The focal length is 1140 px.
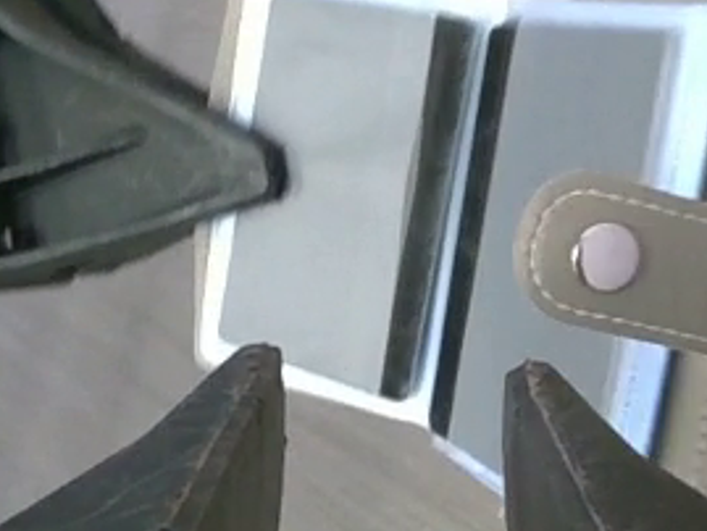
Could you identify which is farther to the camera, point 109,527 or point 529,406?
point 529,406

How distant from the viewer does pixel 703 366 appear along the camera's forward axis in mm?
197

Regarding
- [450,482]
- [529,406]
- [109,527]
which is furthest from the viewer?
[450,482]

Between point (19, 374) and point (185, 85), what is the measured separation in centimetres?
39.9

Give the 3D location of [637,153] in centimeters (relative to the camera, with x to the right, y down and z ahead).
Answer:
(5.3, -2.1, 21.0)

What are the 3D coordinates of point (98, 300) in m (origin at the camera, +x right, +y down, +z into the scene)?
(-0.129, 0.018, 0.586)

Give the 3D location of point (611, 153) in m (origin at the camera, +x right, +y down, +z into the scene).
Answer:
(0.050, -0.021, 0.216)

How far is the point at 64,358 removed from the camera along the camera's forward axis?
1.971 ft

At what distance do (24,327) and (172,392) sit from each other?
17.2 cm

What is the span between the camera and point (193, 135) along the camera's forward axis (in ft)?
0.882

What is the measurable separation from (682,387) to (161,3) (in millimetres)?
457

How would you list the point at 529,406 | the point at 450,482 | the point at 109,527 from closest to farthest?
the point at 109,527, the point at 529,406, the point at 450,482

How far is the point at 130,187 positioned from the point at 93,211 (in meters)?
0.012

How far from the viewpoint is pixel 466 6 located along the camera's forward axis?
24.5cm

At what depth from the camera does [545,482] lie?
0.101 m

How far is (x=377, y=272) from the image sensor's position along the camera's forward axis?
0.255 meters

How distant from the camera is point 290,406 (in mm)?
444

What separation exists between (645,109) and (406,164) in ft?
0.197

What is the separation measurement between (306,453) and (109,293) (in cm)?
18.9

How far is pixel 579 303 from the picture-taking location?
179 mm

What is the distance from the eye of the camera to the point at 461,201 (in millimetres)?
247

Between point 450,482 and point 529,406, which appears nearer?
point 529,406
